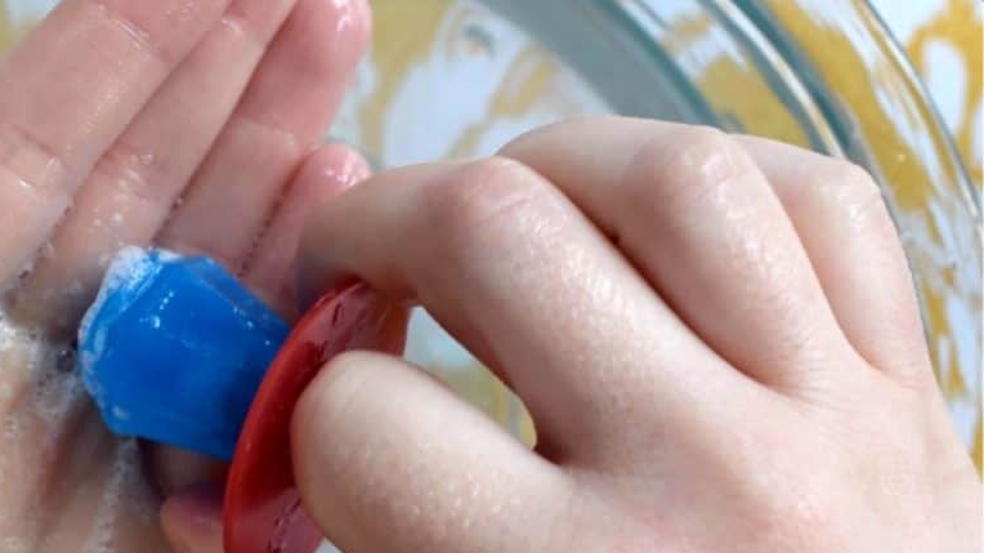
So how far away from us is the blue lollipop soap seen at <175, 351> in this picture?

9.5 inches

How far does the red shiny object seen at <267, 435> lie from the point of view of this shot?

8.8 inches

At what distance from the camera does point <209, 240> appear?

10.5 inches

how far away is point <456, 428> from the camera in this shot

8.2 inches

What's the depth to point <690, 10>?

13.1 inches

